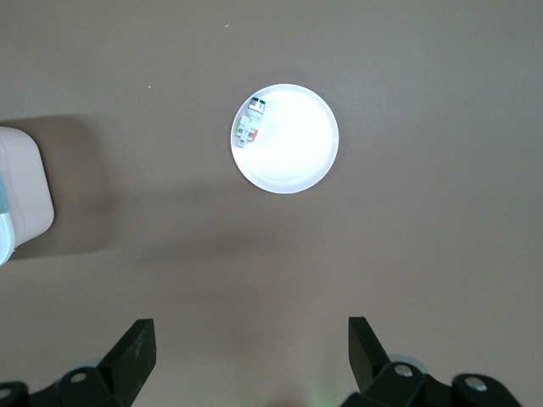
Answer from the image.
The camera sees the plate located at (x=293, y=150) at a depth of 58.1 centimetres.
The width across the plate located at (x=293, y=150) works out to 18.5 centimetres.
